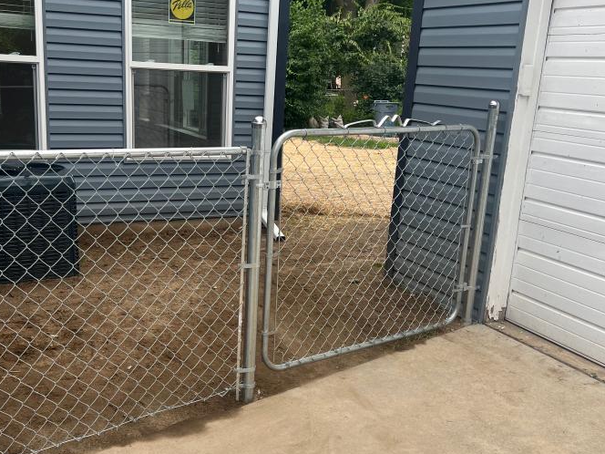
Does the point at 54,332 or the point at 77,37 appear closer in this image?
the point at 54,332

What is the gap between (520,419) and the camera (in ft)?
10.2

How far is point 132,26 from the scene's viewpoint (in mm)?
5945

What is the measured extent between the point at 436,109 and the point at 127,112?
9.36 ft

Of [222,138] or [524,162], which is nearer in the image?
[524,162]

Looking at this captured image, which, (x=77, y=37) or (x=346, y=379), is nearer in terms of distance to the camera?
(x=346, y=379)

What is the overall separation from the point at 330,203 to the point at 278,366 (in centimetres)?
510

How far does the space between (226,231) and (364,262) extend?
3.90 ft

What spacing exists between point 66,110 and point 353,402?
13.0ft

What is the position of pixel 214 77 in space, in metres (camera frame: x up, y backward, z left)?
(1.42, -6.44, 0.84)

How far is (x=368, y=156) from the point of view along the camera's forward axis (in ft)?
42.9

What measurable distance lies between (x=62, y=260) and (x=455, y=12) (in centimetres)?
313

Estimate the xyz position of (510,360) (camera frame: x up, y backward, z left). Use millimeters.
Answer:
(-729, -3735, -1132)

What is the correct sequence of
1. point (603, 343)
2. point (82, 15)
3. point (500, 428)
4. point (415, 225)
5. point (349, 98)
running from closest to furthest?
point (500, 428), point (603, 343), point (415, 225), point (82, 15), point (349, 98)

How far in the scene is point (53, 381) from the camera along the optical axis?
3227 millimetres

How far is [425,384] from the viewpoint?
11.2 feet

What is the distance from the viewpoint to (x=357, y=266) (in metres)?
5.55

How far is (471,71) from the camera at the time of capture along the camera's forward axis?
4.26m

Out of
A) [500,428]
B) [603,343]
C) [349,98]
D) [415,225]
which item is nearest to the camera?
[500,428]

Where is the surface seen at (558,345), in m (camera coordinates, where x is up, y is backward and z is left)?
(-0.68, -3.95, -1.47)

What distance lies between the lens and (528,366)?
3.66 metres

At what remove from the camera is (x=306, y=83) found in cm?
1615

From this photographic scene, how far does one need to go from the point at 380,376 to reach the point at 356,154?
33.1 ft
